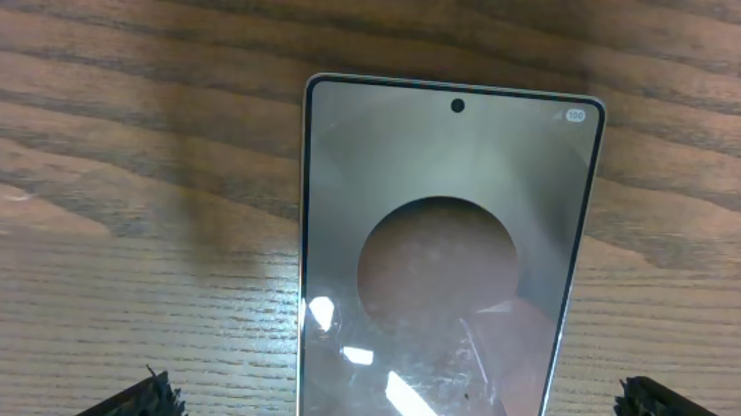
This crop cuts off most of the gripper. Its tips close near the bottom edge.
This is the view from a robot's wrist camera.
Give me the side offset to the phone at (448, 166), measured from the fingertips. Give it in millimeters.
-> 17 millimeters to the right
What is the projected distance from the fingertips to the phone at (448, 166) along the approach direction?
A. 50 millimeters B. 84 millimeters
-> A
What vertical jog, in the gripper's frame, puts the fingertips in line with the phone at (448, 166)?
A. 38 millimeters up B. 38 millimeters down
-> A
